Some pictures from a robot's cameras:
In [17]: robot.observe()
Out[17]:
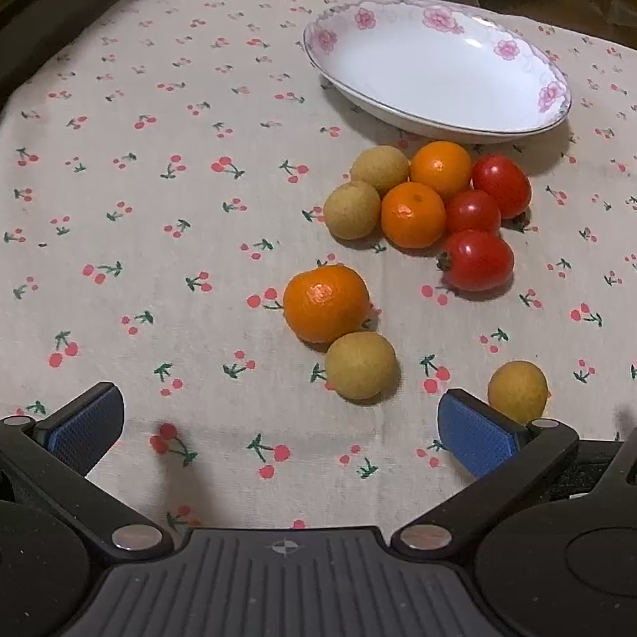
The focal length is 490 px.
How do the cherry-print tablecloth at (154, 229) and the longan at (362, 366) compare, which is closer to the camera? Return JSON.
{"value": "longan"}
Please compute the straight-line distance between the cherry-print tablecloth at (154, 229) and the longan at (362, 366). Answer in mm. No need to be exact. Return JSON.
{"value_mm": 128}
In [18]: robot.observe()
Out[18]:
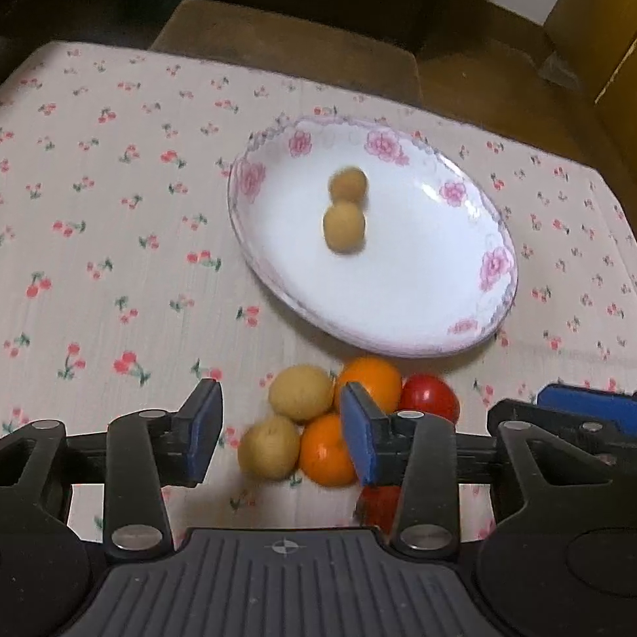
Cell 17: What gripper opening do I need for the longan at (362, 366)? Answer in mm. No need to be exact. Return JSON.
{"value_mm": 28}
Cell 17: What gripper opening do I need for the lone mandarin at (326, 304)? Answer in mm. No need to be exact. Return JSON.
{"value_mm": 35}
